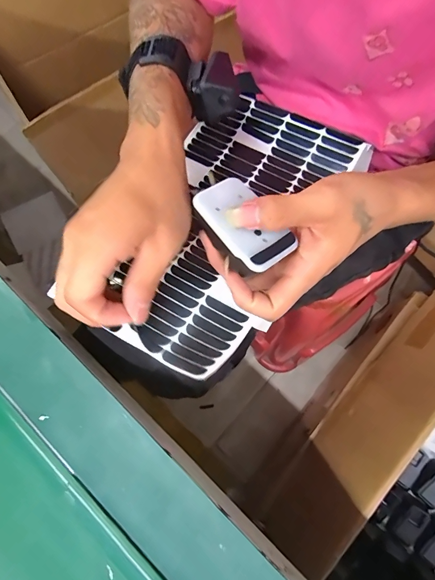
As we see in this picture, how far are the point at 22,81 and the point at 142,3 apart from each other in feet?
2.029

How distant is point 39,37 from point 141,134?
0.707m

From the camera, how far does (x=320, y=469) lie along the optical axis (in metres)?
0.611

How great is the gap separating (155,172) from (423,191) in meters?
0.189

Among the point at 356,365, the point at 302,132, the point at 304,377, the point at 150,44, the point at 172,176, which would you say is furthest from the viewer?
the point at 304,377

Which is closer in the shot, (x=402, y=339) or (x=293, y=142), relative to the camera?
(x=293, y=142)

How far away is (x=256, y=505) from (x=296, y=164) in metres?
0.610

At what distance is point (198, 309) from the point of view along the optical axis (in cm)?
26.9

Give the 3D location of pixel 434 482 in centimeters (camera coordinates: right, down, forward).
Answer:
(33.4, 29.5, 54.2)

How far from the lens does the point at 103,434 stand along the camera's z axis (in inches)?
9.93

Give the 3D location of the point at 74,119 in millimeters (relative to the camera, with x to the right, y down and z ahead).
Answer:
(-213, -254, 528)

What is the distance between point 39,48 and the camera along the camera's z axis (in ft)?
2.447

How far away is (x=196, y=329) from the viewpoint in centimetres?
26.1

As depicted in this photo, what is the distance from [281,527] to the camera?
0.577 meters

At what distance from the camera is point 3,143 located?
1.193m

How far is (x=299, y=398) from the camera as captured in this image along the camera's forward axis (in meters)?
0.946

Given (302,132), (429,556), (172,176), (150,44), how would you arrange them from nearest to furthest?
(172,176)
(150,44)
(302,132)
(429,556)

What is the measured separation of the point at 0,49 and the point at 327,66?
2.353 feet

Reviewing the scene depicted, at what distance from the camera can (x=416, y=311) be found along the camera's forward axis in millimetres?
731

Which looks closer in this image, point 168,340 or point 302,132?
point 168,340

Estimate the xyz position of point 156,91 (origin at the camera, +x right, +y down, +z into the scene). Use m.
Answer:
(-0.045, -0.147, 0.262)

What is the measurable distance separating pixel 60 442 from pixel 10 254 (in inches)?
37.94
